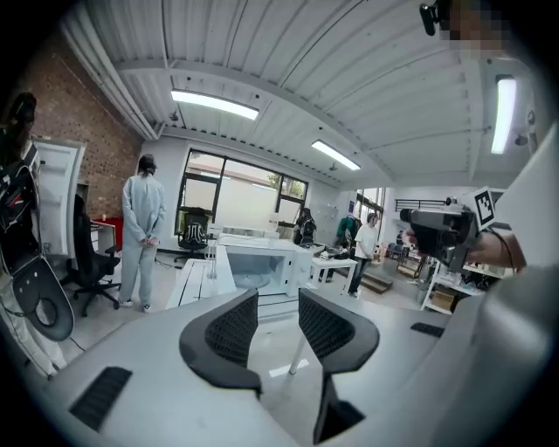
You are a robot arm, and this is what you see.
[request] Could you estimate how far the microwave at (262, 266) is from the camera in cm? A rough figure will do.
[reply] I'd say 79 centimetres.
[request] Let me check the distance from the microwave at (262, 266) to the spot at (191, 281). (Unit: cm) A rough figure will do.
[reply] Just about 41 centimetres.
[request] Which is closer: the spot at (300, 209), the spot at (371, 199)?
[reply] Pretty sure it's the spot at (300, 209).
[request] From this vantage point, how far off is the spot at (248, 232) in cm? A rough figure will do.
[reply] The depth is 367 centimetres.
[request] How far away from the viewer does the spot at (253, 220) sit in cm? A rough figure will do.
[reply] Estimated at 370 centimetres.
